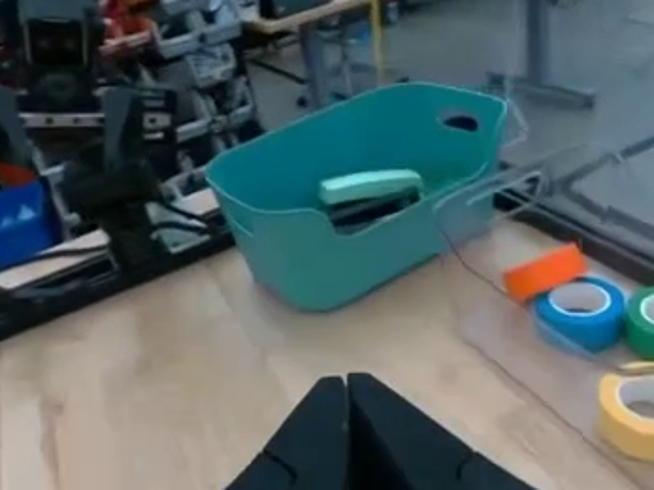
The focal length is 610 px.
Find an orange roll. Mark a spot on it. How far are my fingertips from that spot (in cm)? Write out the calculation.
Where the fingertips would meet: at (344, 399), depth ≈ 10.9 cm
Orange roll: at (530, 279), depth ≈ 47.4 cm
Forward = object depth − fingertip depth = 47.4 − 10.9 = 36.5 cm
Right of the fingertips ≈ 18.1 cm
Down from the fingertips ≈ -3.1 cm
Distance = √(forward² + right² + down²) = √(36.5² + 18.1² + (-3.1)²) = 40.9 cm
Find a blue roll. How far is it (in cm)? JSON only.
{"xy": [579, 308], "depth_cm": 47.3}
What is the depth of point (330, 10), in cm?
223.0
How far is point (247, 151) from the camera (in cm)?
63.7
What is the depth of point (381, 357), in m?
0.507
